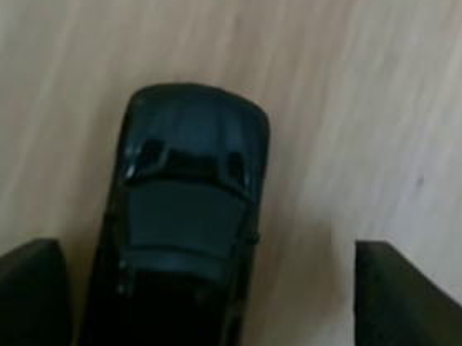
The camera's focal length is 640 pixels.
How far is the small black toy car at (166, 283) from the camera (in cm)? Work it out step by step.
Actual size ≈ 2.7 cm
Edge pixels: (93, 270), (246, 299)
Size in pixels = √((246 - 93)² + (299 - 270)²) = 156 px
Distance from the camera = focal length · actual size / size in pixels = 640 · 2.7 / 156 = 11.1 cm
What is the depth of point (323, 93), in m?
0.14
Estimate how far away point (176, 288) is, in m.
0.11
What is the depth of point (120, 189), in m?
0.11
